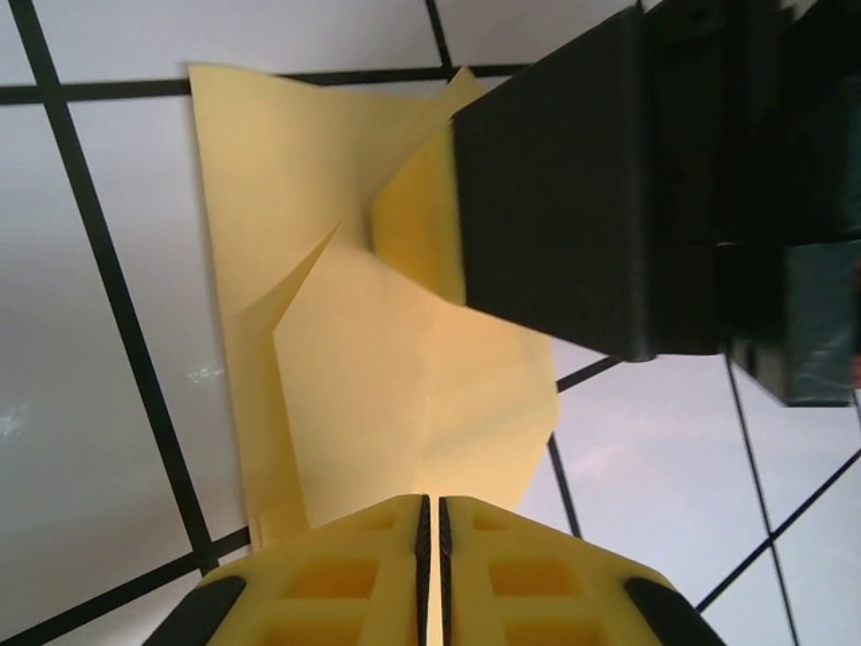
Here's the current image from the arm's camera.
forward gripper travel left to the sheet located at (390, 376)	5 cm
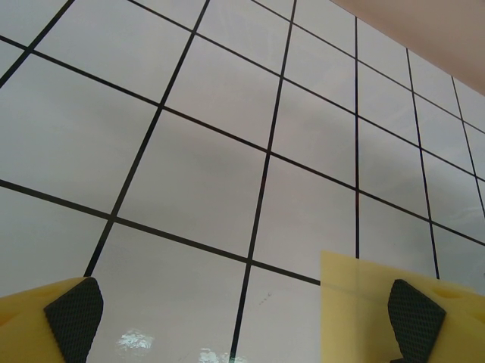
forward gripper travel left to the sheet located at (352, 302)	10 cm
